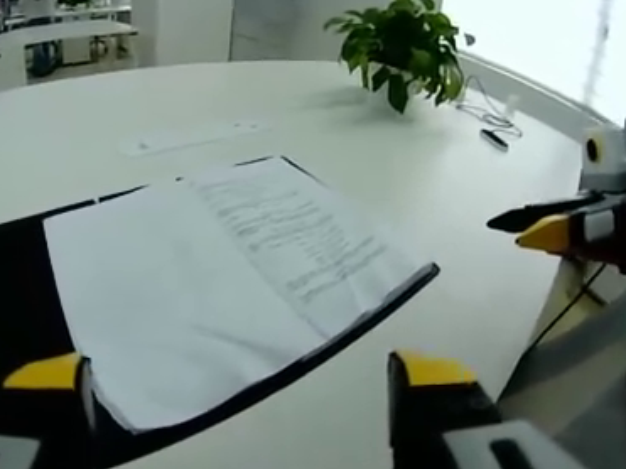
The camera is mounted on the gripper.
the depth at the spot at pixel (329,311)? Answer: 12.8 in
Which is farther out, the spot at pixel (333,118) or the folder near (7,289)? Answer: the spot at pixel (333,118)
which is nearer, the spot at pixel (323,262) or the spot at pixel (456,257) Answer: the spot at pixel (323,262)
Would the spot at pixel (0,70) be farther from the viewpoint than the spot at pixel (255,382)? Answer: yep
From the camera, how far is the spot at pixel (498,48)? Answer: 76.9 in
